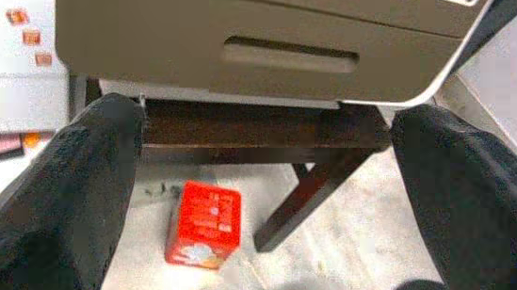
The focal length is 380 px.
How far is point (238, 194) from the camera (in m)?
0.73
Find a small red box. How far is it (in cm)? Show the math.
Position in the image: (205, 223)
Edges: (198, 266), (214, 186)
Apparent size = √((214 - 198)² + (266 - 186)²) = 82 px
Physical size ≈ 15.7 cm
Depth = focal length × physical size / apparent size = 380 × 15.7 / 82 = 72.8 cm
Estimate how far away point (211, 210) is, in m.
0.69
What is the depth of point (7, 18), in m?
0.44
